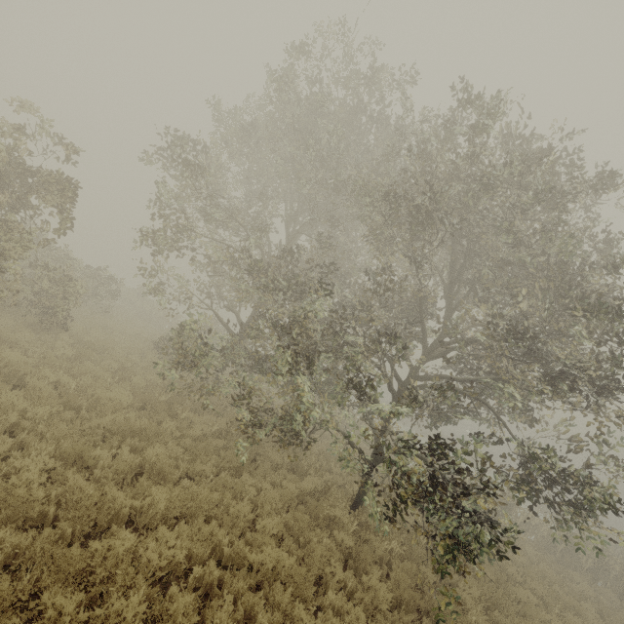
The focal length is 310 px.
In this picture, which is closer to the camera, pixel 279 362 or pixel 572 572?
pixel 279 362

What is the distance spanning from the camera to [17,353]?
816 centimetres

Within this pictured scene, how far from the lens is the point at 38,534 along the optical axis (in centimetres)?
424

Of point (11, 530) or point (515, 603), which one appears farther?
point (515, 603)

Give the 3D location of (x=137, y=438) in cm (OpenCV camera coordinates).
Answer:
(-441, 320, 791)

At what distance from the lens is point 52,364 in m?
9.46

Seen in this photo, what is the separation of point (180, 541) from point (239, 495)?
2.44m

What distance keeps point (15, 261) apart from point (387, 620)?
40.9 feet

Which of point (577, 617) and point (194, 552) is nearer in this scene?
point (194, 552)

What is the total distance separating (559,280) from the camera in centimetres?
756

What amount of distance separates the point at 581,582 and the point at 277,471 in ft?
46.0

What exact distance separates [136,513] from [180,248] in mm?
9279

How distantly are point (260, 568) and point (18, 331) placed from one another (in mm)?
10618

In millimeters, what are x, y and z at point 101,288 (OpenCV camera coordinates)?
(-12417, -1412, 18438)

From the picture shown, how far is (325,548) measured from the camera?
7.18 meters

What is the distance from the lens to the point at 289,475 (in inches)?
389

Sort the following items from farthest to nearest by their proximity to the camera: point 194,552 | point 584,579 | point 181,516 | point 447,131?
point 584,579 → point 447,131 → point 181,516 → point 194,552

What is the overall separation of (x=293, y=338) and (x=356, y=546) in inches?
215

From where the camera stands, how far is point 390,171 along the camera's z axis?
35.6ft

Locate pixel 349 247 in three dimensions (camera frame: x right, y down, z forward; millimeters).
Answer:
(2057, -3552, 17094)

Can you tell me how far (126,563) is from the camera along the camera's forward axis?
4.18 meters

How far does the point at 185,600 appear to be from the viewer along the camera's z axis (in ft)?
13.6

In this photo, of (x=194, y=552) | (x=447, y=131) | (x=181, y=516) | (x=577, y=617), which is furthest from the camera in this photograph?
(x=577, y=617)
